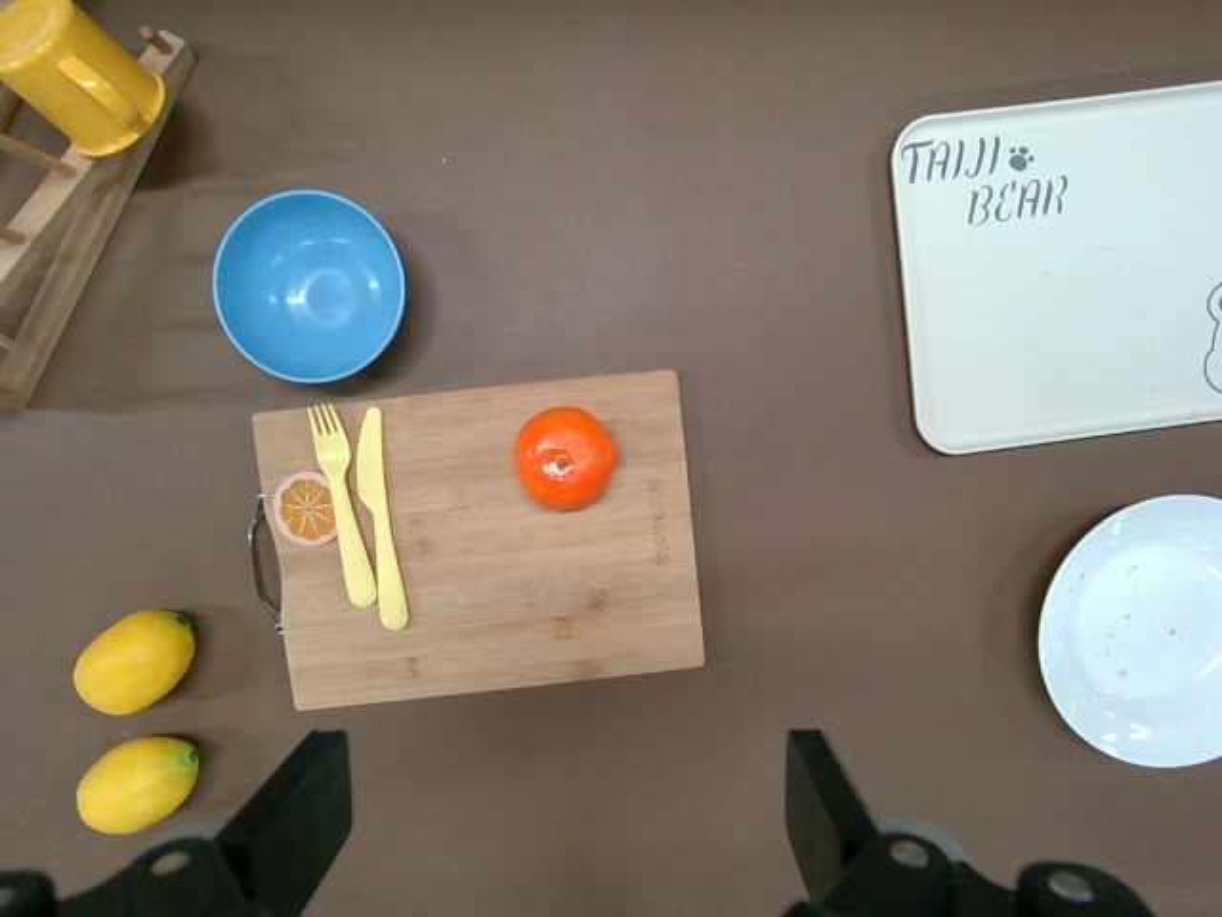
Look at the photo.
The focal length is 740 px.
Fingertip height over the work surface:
43 centimeters
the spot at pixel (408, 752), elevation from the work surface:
0 centimeters
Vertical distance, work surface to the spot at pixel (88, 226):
2 centimeters
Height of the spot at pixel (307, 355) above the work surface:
2 centimeters
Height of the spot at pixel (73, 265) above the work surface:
2 centimeters
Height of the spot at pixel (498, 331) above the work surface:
0 centimeters
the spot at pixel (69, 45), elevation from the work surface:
11 centimeters
